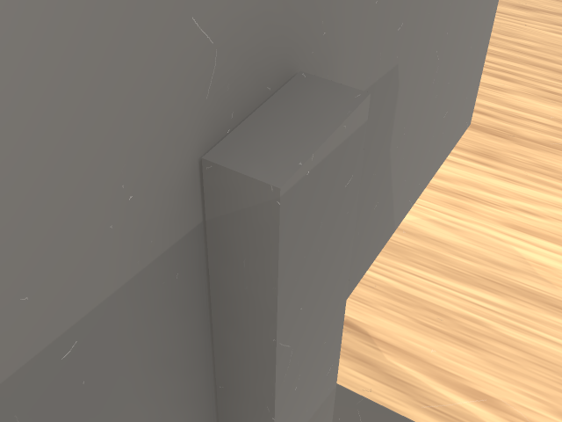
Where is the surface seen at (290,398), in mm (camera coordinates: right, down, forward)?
(3, 69, 267)

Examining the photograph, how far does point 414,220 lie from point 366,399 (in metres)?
0.191

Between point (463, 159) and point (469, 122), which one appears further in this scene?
point (463, 159)

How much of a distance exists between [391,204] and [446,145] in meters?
0.095

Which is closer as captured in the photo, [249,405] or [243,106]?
[243,106]

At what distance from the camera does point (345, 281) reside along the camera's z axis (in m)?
0.277

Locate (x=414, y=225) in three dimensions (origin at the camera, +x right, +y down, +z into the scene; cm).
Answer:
(10.9, 1.2, 59.9)

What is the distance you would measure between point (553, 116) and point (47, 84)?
669 mm

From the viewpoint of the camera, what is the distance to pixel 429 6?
0.338 meters

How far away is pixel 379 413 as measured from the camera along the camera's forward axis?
1.482ft

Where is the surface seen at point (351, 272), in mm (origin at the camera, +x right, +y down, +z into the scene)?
(37, 32, 382)

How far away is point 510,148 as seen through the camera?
0.684 metres

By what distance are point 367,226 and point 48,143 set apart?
0.250 m

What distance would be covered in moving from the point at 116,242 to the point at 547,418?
374mm

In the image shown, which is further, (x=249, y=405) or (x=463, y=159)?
(x=463, y=159)

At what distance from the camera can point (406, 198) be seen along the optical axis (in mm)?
430

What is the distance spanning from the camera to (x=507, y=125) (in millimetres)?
712

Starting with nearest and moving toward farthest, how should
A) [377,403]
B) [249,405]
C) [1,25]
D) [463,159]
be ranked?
[1,25]
[249,405]
[377,403]
[463,159]

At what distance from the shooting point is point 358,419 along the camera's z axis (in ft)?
1.471

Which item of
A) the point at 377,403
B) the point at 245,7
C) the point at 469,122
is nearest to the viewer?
the point at 245,7

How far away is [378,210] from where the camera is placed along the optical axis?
38.5 centimetres

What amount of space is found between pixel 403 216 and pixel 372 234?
0.055m

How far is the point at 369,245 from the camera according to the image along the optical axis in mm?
395
